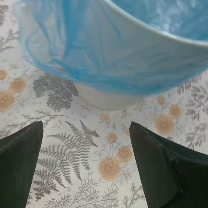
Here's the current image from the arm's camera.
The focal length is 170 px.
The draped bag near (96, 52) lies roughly 6.8 cm from the fingertips.
